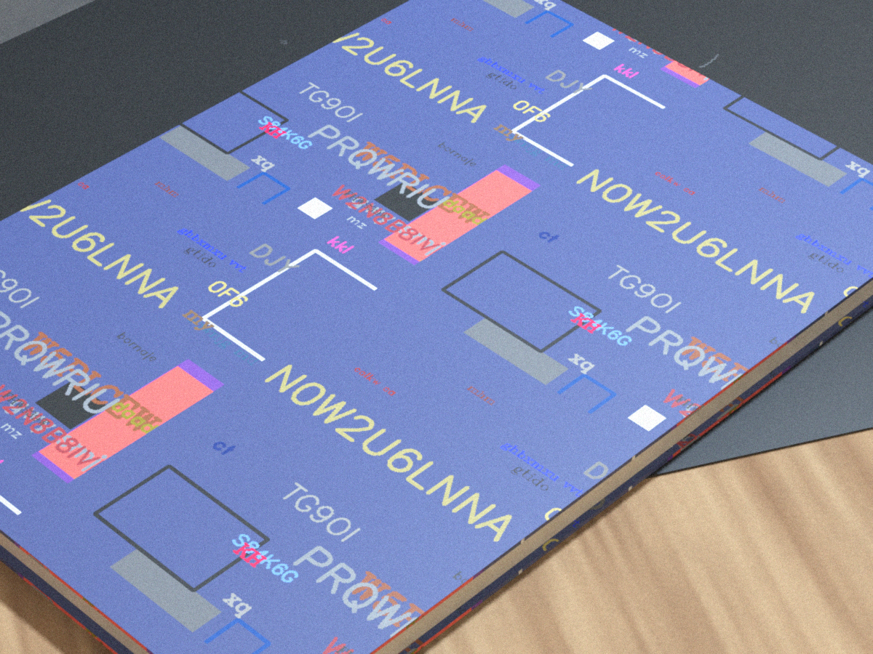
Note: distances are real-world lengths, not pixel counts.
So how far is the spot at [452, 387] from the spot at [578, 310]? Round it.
3 cm
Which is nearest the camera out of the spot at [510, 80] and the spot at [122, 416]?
the spot at [122, 416]
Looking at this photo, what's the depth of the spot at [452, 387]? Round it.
46 cm
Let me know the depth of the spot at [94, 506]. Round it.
43 cm
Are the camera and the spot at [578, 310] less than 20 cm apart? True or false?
false
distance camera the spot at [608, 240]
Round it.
50 cm
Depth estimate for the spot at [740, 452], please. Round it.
46 cm
